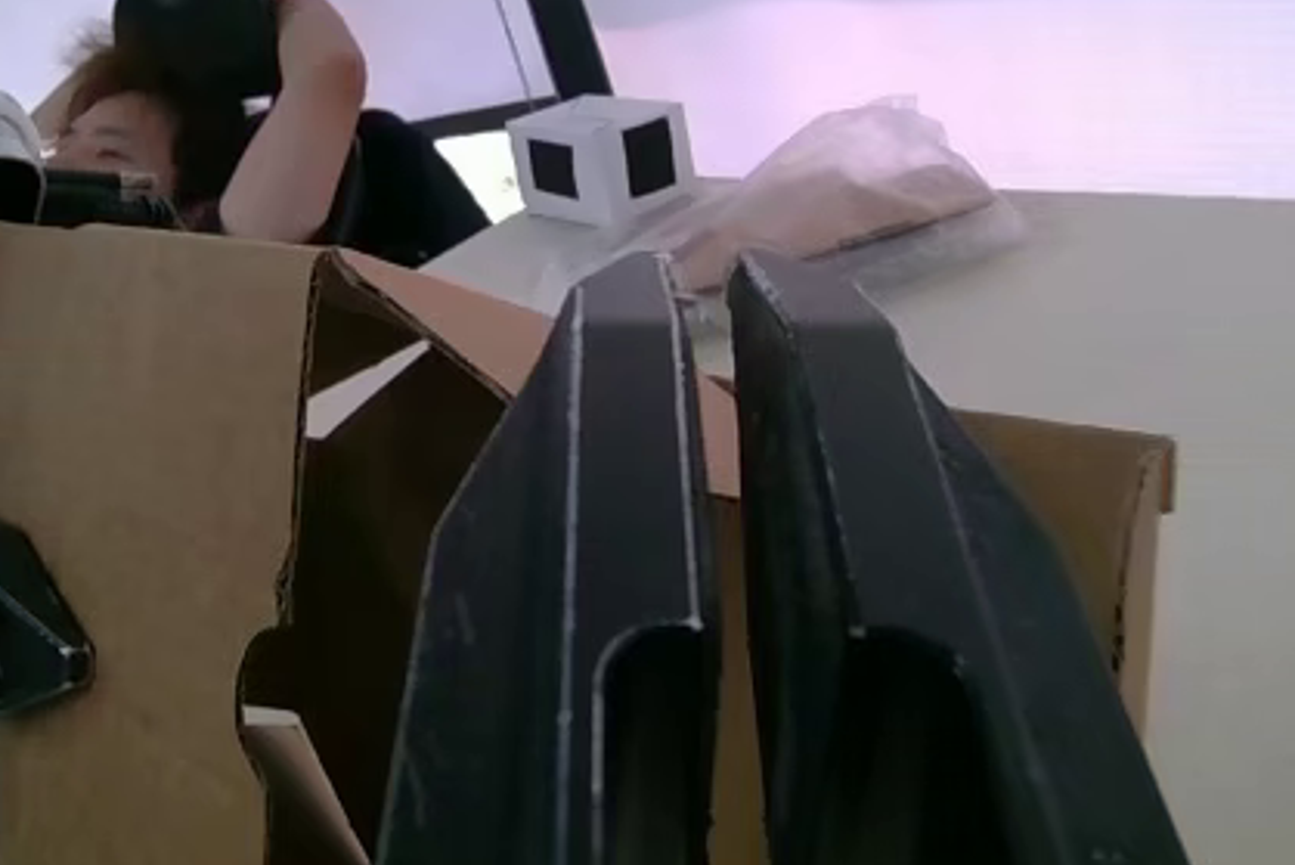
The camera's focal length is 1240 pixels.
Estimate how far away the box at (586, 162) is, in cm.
89.0
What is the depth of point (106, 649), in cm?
16.1
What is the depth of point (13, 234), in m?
0.20
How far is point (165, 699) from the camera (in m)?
0.15
